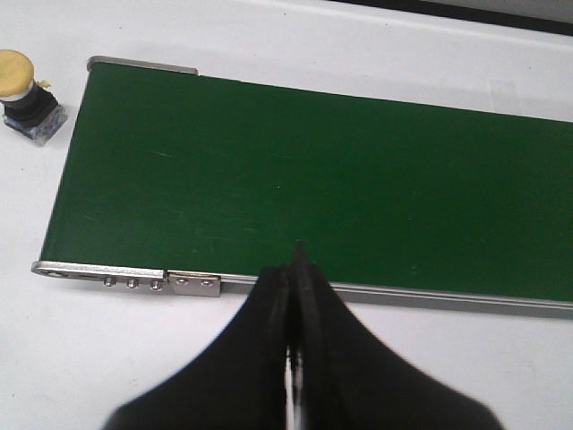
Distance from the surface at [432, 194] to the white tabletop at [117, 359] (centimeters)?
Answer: 25.7 centimeters
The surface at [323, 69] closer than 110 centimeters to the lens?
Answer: yes
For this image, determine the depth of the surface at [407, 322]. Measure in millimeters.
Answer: 356 millimeters
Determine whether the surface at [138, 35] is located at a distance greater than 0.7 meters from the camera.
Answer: no
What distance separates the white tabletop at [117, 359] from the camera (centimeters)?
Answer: 31.7 centimeters
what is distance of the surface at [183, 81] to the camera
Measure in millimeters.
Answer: 331 millimeters
